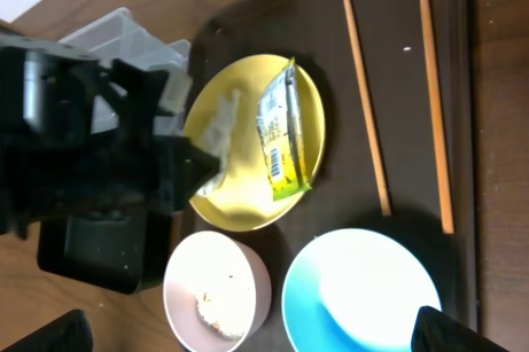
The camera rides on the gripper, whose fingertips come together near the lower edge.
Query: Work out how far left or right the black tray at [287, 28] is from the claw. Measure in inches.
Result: Right: 1.7 inches.
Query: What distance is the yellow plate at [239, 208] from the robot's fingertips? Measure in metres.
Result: 0.307 metres.
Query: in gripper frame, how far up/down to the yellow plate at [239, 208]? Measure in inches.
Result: Down: 3.9 inches.
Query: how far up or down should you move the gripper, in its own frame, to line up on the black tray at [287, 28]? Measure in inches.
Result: Up: 3.1 inches.
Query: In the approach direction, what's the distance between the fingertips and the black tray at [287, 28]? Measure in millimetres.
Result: 359 millimetres.
